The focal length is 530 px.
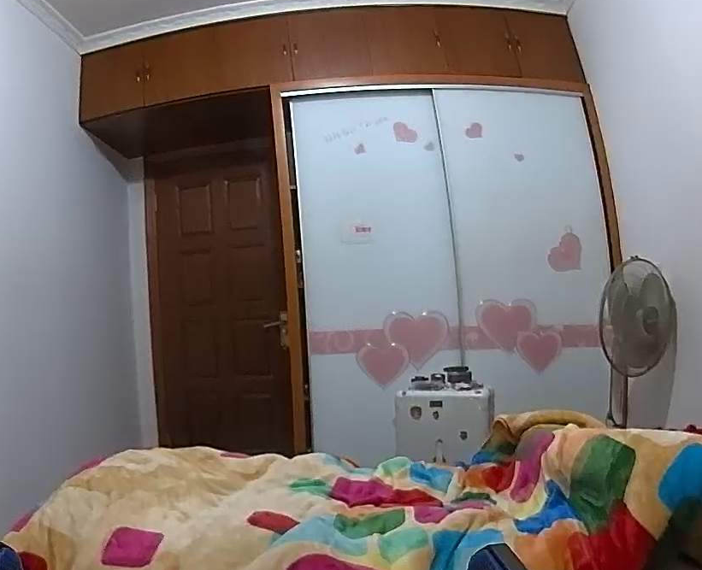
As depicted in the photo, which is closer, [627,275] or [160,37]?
[627,275]

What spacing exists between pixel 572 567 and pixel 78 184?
2543mm

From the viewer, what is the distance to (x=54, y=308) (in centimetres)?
202.7

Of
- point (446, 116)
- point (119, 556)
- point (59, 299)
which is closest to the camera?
point (119, 556)

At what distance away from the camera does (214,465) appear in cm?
109.0

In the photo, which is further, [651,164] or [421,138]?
[421,138]

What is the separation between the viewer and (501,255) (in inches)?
89.36

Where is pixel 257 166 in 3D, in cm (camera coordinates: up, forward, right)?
(68.9, 295.2, -50.4)

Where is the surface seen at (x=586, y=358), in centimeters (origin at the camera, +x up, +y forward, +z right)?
(-26.9, 218.6, 106.2)

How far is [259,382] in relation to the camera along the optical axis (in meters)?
2.796

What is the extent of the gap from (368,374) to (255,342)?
0.839 metres

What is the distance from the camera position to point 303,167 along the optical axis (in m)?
2.368

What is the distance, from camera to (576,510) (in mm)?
750

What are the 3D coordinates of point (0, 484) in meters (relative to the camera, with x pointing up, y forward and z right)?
(-0.661, 1.452, -1.215)

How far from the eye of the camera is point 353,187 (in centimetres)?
234.7

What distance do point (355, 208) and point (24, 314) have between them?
4.772 ft

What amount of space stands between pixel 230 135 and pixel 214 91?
0.509 meters

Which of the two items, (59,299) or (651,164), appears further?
(59,299)

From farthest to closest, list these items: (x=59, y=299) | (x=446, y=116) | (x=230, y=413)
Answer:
(x=230, y=413)
(x=446, y=116)
(x=59, y=299)

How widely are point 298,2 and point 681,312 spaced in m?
2.162

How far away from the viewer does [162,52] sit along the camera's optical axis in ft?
7.900

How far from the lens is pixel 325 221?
233.8cm

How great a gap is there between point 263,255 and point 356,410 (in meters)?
1.084
